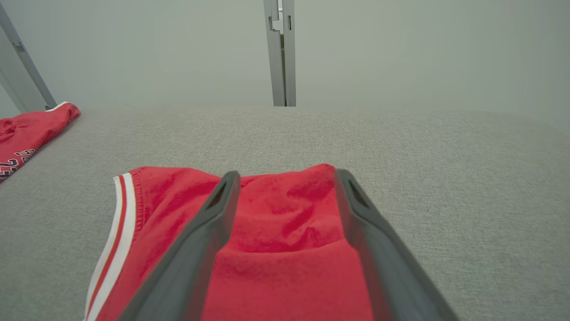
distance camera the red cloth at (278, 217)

0.191 metres

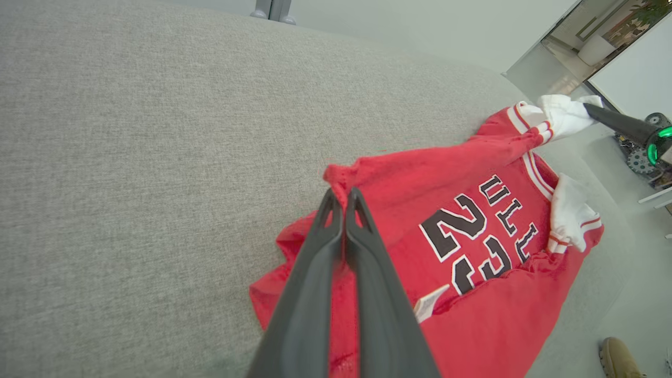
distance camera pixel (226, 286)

0.140 metres

